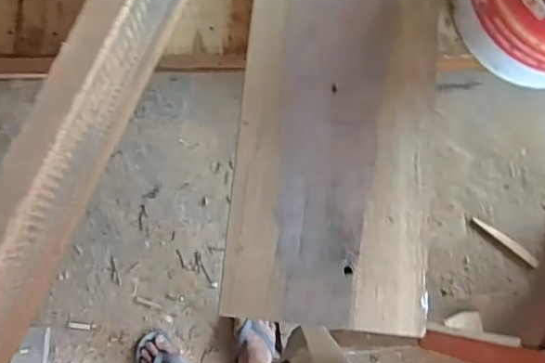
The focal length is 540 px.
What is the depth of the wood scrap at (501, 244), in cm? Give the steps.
Edges: (470, 217), (536, 267)
True size ≈ 21.4 cm
Apparent size = √((536 − 470)² + (267 − 217)²) = 83 px
Depth = focal length × true size / apparent size = 540 × 21.4 / 83 = 139.2 cm
